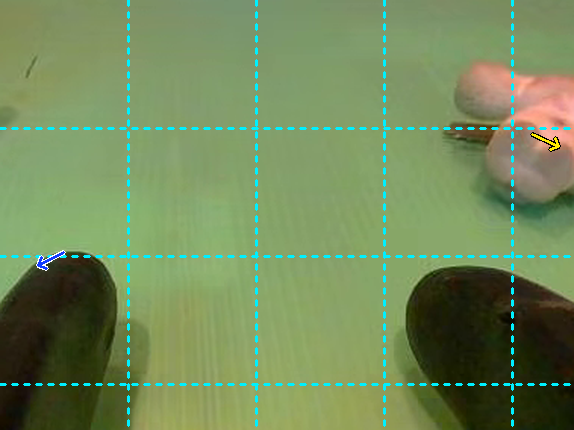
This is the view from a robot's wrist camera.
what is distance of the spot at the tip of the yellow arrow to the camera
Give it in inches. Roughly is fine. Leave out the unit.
6
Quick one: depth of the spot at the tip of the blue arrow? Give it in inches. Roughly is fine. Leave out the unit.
4
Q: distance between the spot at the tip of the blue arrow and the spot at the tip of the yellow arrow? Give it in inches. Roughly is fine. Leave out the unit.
4
